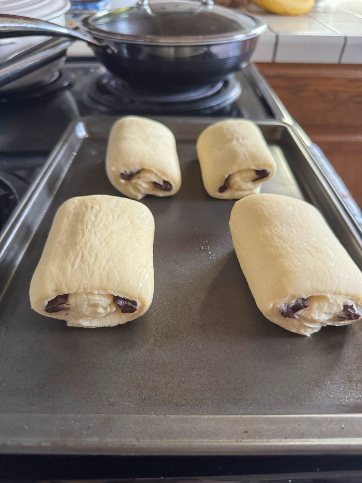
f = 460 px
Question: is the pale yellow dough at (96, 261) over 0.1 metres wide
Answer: No.

